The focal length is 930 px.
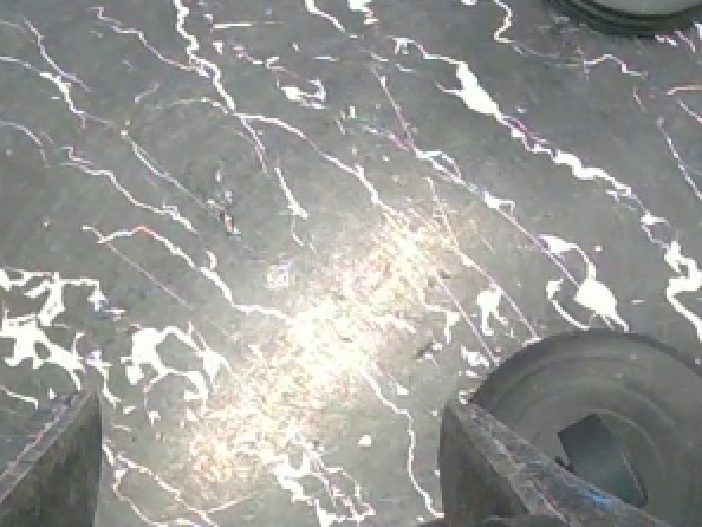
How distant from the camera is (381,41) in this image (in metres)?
0.446

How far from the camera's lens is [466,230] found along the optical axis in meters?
0.425

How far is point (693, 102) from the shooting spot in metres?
0.452

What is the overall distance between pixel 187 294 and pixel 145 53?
4.65 inches

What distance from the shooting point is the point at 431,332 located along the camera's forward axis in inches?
16.22

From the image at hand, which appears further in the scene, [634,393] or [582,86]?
[582,86]

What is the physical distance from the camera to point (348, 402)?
40.1cm

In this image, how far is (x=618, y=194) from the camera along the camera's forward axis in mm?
436

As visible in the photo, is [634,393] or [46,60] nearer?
[634,393]

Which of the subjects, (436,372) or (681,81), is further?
(681,81)

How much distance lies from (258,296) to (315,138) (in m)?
0.079

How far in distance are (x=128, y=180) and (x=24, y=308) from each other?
0.074m

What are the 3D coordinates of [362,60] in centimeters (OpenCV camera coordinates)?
(0.5, -9.5, 44.2)

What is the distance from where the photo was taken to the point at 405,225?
0.423 meters

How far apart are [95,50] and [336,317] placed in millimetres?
169

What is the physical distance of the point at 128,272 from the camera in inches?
15.99

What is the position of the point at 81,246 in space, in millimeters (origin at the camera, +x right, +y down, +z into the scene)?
(-120, -7, 407)

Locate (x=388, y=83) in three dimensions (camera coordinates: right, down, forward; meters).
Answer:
(0.017, -0.084, 0.440)

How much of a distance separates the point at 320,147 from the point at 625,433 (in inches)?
7.19

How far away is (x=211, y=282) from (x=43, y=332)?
0.251ft

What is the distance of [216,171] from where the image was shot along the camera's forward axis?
422 mm
